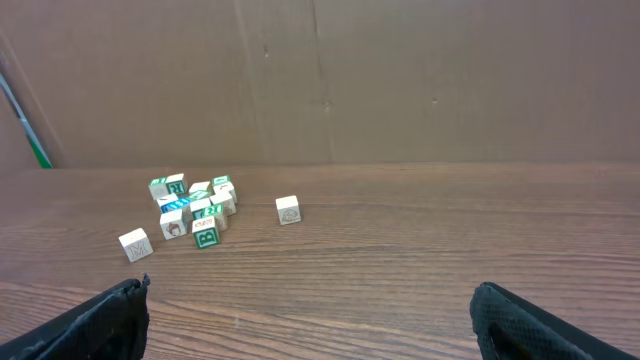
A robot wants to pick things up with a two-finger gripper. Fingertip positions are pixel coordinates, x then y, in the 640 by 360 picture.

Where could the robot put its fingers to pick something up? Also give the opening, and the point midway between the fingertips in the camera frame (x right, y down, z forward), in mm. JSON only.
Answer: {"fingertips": [[115, 256], [162, 243]], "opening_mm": 63, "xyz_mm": [-247, 99, 448]}

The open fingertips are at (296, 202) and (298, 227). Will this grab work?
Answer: Yes

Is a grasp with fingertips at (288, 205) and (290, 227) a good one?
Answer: Yes

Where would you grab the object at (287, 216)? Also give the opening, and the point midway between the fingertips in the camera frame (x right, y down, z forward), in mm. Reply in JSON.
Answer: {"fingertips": [[275, 214], [305, 211]], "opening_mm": 46, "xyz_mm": [-40, 52, 485]}

